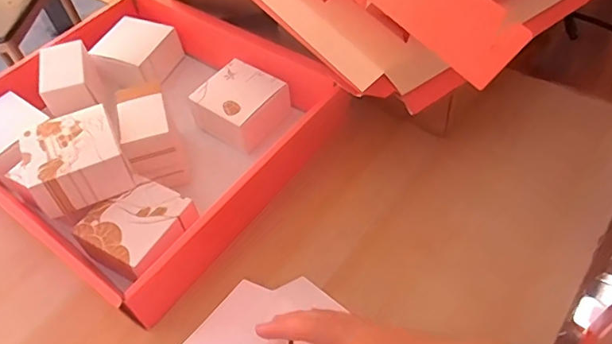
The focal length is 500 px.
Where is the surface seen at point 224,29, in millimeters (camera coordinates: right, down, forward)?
(-101, -177, 620)

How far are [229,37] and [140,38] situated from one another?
14.0 centimetres

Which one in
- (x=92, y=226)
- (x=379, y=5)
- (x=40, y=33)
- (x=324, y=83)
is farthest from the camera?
(x=40, y=33)

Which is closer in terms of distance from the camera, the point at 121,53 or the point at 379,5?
the point at 379,5

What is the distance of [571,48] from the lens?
2.141 feet

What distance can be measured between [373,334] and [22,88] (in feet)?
1.666

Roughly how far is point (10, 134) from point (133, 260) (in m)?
0.255

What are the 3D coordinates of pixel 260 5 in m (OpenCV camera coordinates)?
(-0.054, -0.198, 0.591)

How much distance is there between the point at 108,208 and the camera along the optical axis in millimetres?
492

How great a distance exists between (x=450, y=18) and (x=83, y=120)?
0.358m

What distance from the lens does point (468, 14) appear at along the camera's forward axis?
0.377m

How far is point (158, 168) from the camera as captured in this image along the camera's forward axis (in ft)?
1.786

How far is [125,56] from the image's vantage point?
26.36 inches

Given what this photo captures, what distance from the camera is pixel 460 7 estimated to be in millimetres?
380

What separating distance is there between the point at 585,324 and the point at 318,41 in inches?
43.19

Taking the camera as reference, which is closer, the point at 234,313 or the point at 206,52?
the point at 234,313

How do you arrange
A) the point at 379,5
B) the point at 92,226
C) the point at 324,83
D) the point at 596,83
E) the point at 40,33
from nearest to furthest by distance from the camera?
the point at 379,5
the point at 92,226
the point at 324,83
the point at 596,83
the point at 40,33

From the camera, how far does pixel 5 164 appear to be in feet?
1.843

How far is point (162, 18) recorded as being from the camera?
69.3cm

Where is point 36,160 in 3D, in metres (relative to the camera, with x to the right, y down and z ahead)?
(-0.253, -0.010, 0.469)

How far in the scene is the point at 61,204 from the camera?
0.479 metres

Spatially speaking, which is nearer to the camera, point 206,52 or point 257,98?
point 257,98
